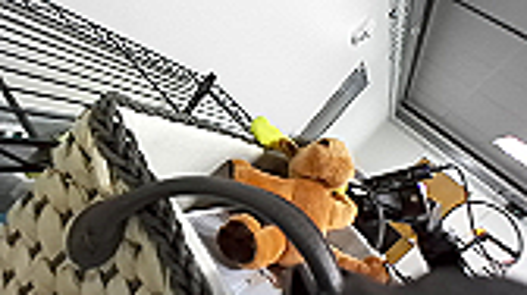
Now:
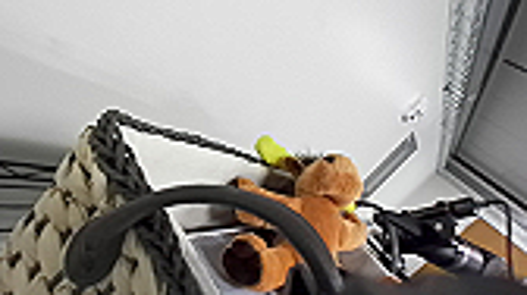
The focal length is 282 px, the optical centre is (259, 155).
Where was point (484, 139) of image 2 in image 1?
[429, 83]
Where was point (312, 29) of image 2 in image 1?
out of view
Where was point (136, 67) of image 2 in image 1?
out of view
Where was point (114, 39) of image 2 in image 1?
out of view
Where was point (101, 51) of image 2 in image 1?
out of view
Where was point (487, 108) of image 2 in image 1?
[431, 49]
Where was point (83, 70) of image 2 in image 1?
out of view
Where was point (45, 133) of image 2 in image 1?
out of view
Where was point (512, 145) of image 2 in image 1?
[451, 86]
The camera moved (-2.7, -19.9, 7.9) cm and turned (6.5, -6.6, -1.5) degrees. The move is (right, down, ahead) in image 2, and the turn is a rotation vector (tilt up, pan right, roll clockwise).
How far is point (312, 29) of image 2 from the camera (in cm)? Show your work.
Same point in image 1: out of view, so can't triangulate
Estimated depth ≈ 47.8 cm
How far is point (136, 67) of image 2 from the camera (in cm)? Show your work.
Same point in image 1: out of view, so can't triangulate
Estimated depth ≈ 35.8 cm
